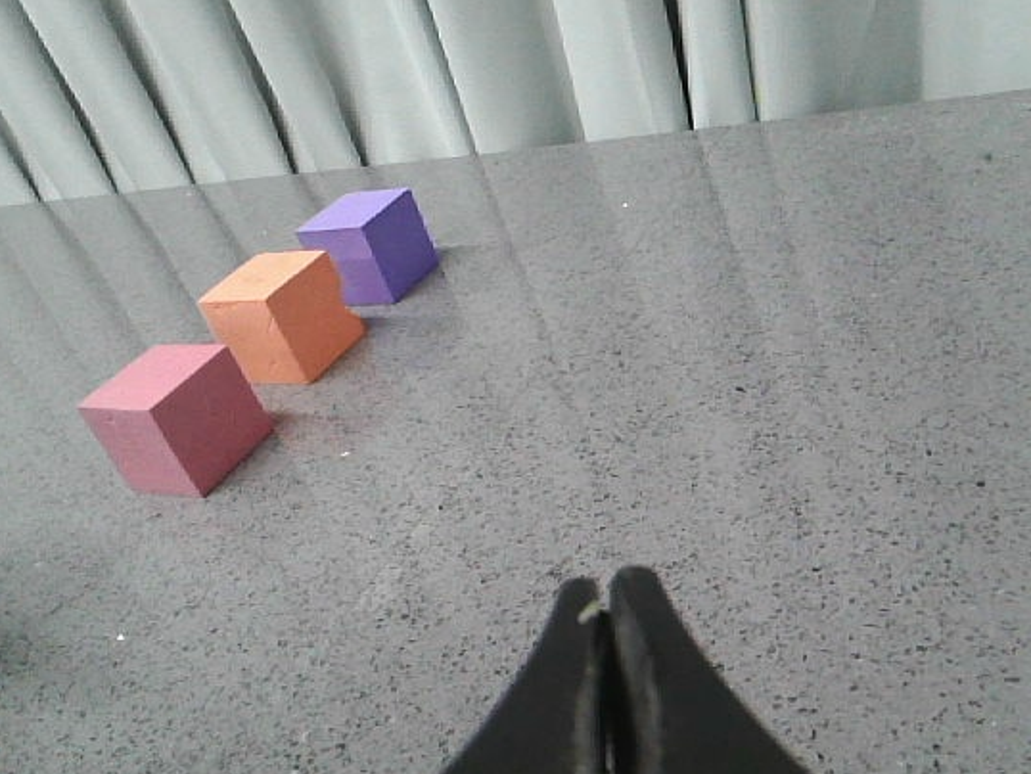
[INFO] object width the pink cube at (177, 418) (cm): 8
